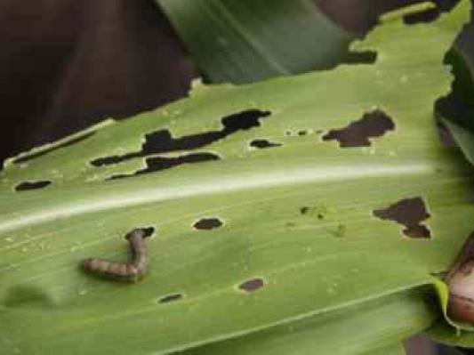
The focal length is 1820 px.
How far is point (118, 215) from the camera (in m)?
0.494
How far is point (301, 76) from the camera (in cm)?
54.5
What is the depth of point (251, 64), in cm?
56.4
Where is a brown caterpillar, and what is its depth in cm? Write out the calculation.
Location: (120, 267)
Endpoints: (98, 274), (146, 248)
Size in pixels = √((146 - 98)² + (274 - 248)²) = 55 px
True size ≈ 1.4 cm
Depth = focal length · true size / size in pixels = 1820 · 1.4 / 55 = 46.3 cm
